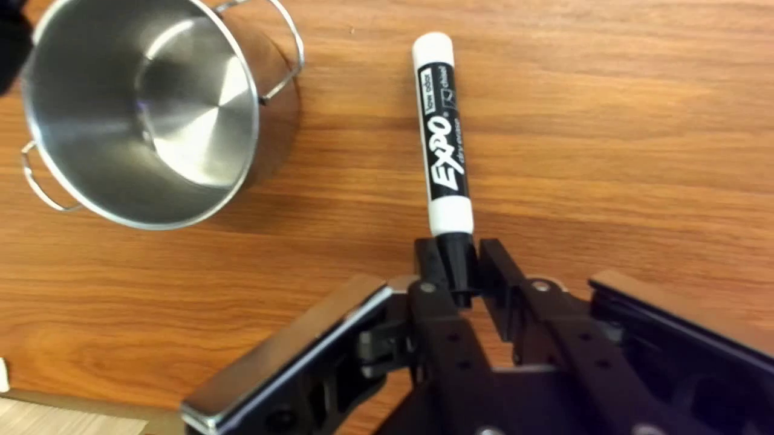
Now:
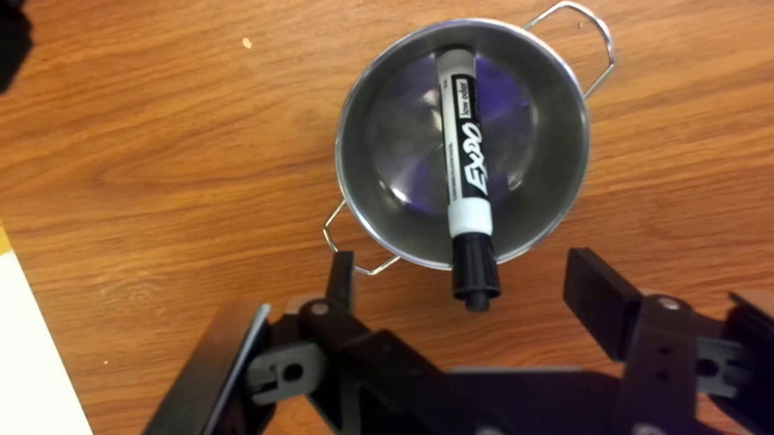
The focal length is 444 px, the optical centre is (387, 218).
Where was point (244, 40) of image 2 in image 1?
out of view
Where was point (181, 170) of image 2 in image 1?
out of view
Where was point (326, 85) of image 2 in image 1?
hidden
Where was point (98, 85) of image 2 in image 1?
out of view
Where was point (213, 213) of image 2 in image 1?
out of view
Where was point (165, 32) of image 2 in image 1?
out of view
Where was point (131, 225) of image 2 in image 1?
out of view
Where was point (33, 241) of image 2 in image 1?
out of view
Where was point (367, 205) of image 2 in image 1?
[78, 139]
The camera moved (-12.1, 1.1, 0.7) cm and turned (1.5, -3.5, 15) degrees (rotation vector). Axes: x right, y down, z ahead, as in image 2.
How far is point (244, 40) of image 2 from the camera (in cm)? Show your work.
Match in image 1: out of view, so can't triangulate
Estimated depth ~ 23.7 cm
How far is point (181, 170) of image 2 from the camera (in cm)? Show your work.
Match in image 1: out of view, so can't triangulate
Estimated depth ~ 25.9 cm
